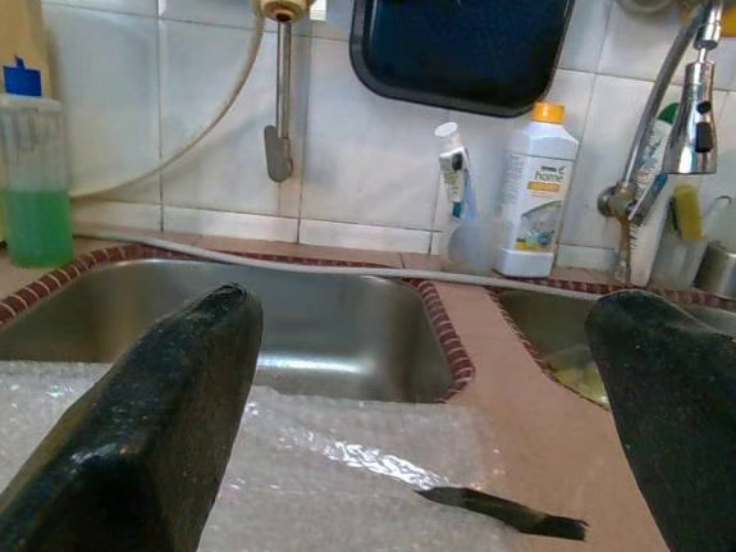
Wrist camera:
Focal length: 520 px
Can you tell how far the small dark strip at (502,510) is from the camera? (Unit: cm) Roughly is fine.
27cm
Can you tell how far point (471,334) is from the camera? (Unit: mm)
495mm
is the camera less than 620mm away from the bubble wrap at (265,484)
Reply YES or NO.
YES
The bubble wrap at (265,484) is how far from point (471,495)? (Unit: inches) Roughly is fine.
4in
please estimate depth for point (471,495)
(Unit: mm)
269mm
